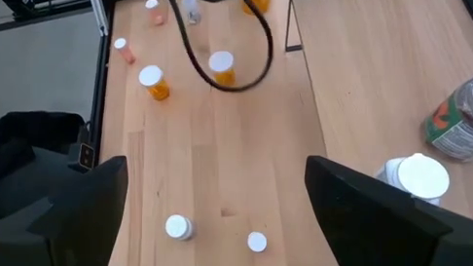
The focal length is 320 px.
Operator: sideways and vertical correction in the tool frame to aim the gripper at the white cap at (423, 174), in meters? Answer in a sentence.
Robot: In the tool frame, pointing the fingers straight at the white cap at (423, 174) calls for a shift of 0.204 meters to the right and 0.094 meters down.
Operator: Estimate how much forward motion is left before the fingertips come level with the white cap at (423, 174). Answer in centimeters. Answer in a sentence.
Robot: Projected onto the approach axis, the distance from the fingertips to the white cap at (423, 174) comes to 15.6 centimeters.
